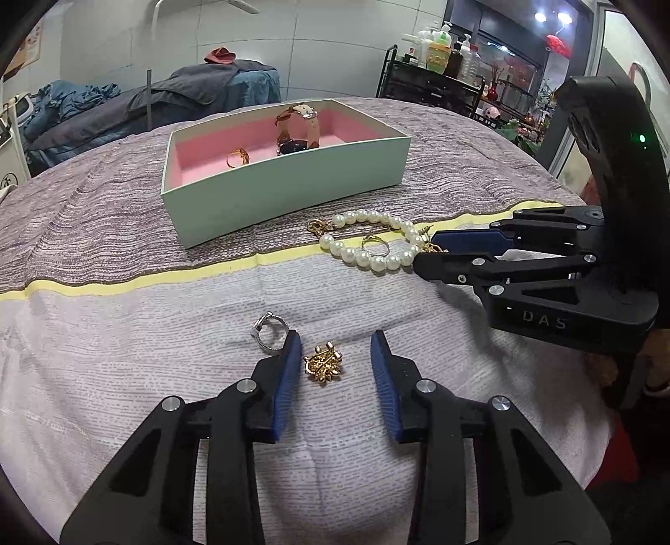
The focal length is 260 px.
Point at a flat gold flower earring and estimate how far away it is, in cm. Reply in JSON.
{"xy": [323, 362], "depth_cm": 11.4}
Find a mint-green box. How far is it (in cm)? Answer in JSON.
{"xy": [289, 198], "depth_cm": 18.1}
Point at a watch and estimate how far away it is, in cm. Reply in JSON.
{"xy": [294, 130], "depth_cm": 24.9}
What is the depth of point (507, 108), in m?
2.989
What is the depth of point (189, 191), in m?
0.136
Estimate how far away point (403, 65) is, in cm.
65.1
